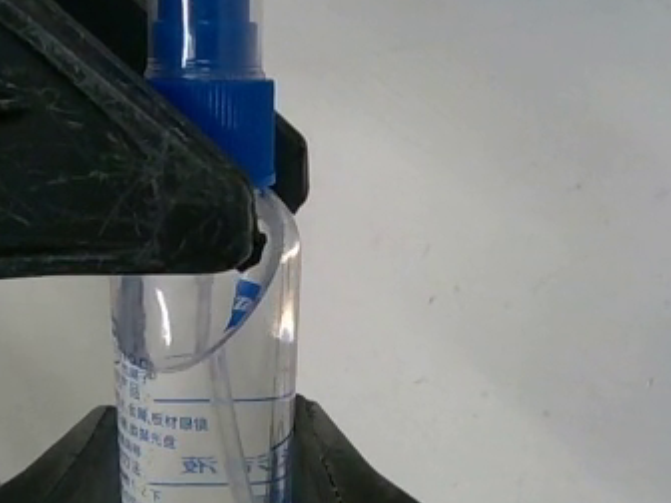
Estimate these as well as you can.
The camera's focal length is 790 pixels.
Depth-wise, of pixel (x=334, y=92) and pixel (x=162, y=478), the nearer is pixel (x=162, y=478).
Comparing pixel (x=230, y=2) and pixel (x=484, y=274), the smaller distance from the camera belongs to pixel (x=230, y=2).
The camera is separated from pixel (x=46, y=188) by 10.4 cm.
The depth of pixel (x=526, y=78) is 39.8 cm.
The range from the camera to pixel (x=628, y=428) is 31.7 cm.
